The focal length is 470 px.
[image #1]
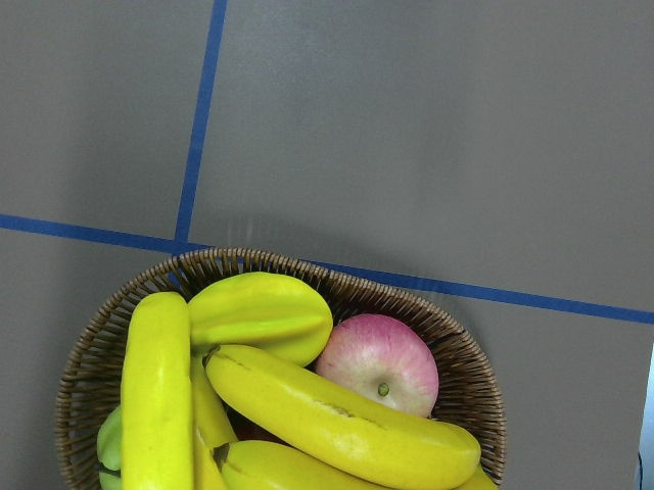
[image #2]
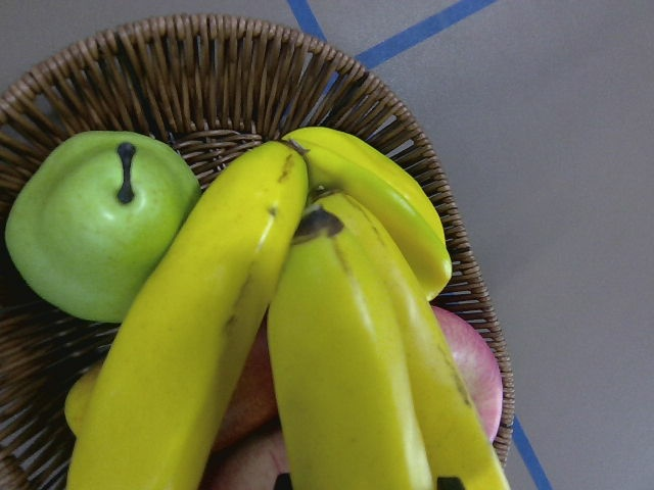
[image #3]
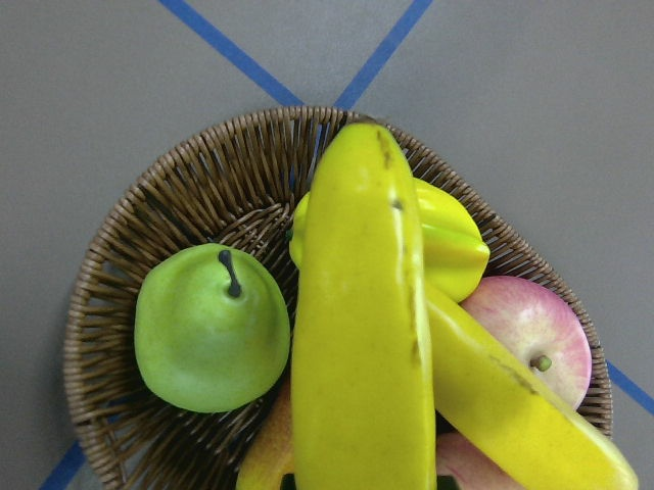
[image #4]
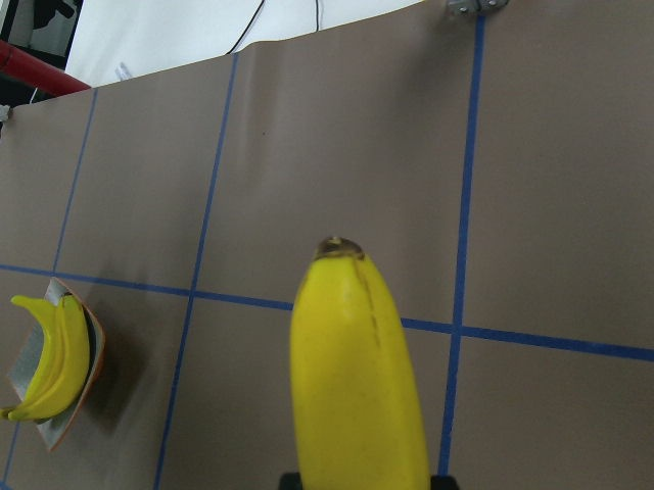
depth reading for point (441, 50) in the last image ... 56.6 cm
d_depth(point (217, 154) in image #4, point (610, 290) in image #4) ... 32.0 cm
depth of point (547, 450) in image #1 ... 39.0 cm
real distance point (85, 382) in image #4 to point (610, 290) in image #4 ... 71.5 cm
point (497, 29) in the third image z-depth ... 33.1 cm
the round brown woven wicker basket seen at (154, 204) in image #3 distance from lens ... 22.5 cm
